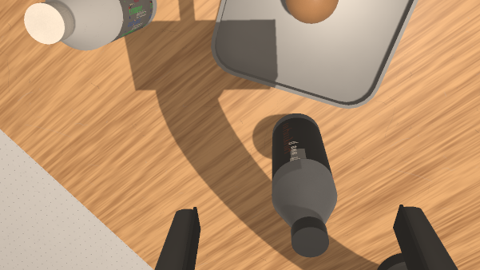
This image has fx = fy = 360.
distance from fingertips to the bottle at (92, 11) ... 0.257 meters
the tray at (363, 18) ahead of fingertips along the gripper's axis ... 0.325 meters
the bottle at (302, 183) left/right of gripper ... right
